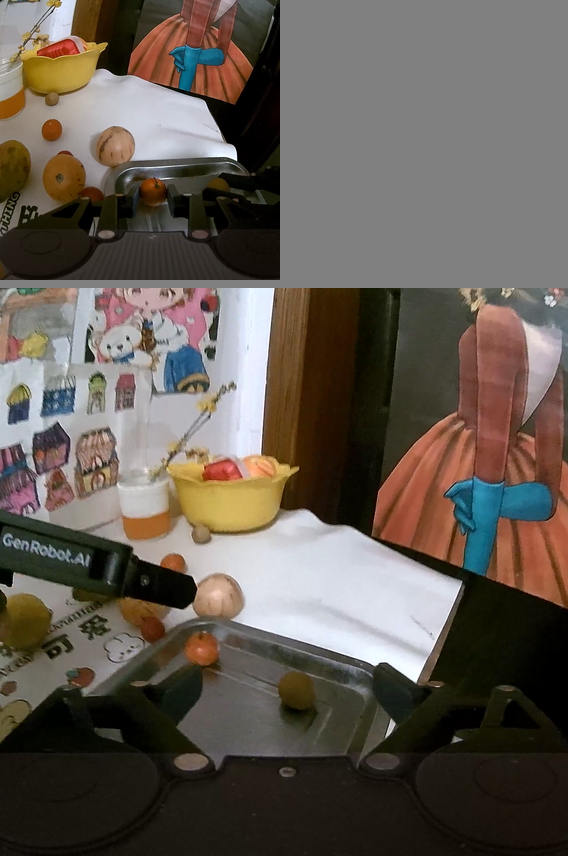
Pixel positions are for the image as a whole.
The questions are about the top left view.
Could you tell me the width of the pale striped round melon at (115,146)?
~4.6 cm
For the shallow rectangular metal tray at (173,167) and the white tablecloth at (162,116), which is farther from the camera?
The white tablecloth
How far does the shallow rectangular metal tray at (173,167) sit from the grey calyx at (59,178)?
~13.4 cm
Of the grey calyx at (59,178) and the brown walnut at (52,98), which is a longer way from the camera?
The brown walnut
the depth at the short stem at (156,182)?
~14.1 cm
